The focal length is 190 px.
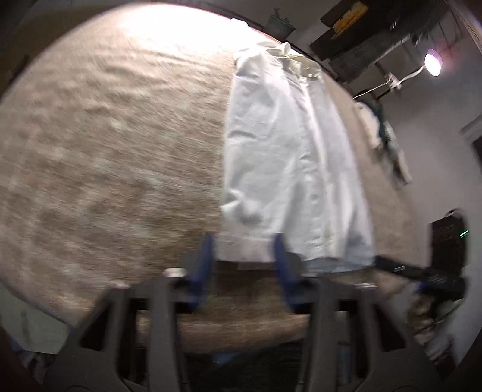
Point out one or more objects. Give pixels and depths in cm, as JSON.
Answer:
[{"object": "blanket", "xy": [105, 150], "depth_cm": 11.5}, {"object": "white garment", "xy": [289, 156], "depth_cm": 20.0}]

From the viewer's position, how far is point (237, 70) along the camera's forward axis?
0.682 ft

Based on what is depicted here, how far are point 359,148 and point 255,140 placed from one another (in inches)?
11.50

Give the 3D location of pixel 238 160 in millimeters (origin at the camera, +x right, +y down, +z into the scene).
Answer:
(-3, -29, 169)

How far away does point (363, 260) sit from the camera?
201 millimetres

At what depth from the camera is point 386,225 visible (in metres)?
0.297

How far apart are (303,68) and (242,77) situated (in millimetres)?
195

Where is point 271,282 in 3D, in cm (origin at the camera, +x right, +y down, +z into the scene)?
(2.6, 7.9, 14.7)

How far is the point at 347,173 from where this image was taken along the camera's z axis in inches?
10.21

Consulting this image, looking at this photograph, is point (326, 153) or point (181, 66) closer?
point (181, 66)

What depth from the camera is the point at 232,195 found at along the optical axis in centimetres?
15.0

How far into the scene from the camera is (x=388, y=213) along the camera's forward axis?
0.325m

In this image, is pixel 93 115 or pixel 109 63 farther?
pixel 109 63

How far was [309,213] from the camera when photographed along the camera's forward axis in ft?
0.622

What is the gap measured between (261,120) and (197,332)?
7.95 inches

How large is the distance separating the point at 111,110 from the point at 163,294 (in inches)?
6.24

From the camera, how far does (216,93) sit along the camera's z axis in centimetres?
18.8
